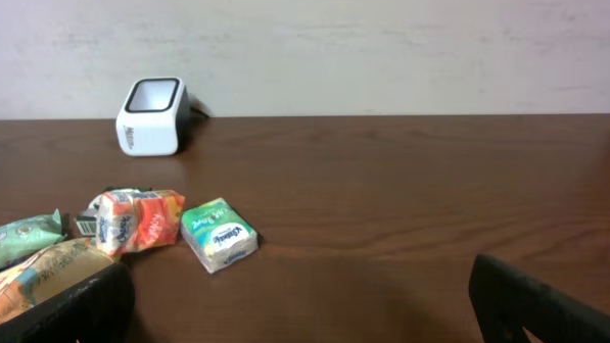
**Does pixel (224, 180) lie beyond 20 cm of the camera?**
Yes.

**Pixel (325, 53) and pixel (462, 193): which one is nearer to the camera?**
pixel (462, 193)

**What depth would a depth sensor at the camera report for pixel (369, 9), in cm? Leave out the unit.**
52.0

